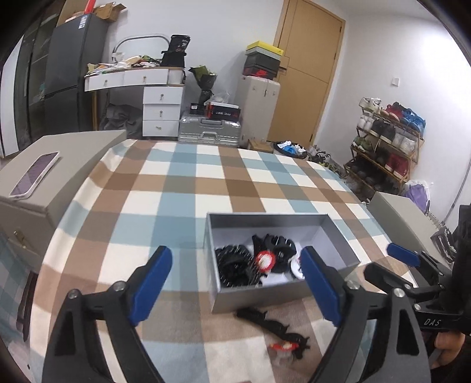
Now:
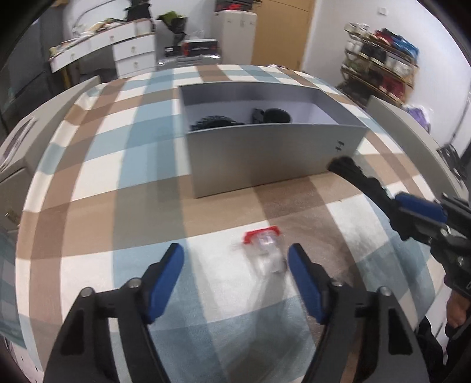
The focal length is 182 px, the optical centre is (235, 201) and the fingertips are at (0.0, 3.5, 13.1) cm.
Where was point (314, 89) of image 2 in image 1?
[322, 214]
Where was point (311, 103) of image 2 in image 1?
[318, 226]
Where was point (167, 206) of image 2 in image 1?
[188, 317]
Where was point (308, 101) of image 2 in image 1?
[315, 224]
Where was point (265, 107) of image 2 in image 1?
[276, 234]
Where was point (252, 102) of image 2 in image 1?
[267, 228]
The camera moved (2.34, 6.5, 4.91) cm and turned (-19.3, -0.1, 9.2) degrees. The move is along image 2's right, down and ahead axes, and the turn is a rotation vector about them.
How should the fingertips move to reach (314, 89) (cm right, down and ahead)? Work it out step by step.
Same point in image 1: (322, 214)
Lens distortion: too large to triangulate
Depth by eye ≈ 19.2 cm
Right of the camera ≈ 10.5 cm
Down from the camera ≈ -15.0 cm
Offset = (right, down, depth) - fingertips = (10.5, -15.0, 19.2) - (0.0, 3.5, 13.1) = (10.5, -18.5, 6.1) cm
Between the fingers? no
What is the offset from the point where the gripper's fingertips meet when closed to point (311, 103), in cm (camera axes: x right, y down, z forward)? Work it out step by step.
Same point in image 1: (318, 226)
Lens distortion: too large to triangulate
Depth by eye ≈ 21.1 cm
Right of the camera ≈ 10.6 cm
Down from the camera ≈ -13.6 cm
Offset = (right, down, depth) - fingertips = (10.6, -13.6, 21.1) - (0.0, 3.5, 13.1) = (10.6, -17.1, 8.0) cm
Between the fingers? no
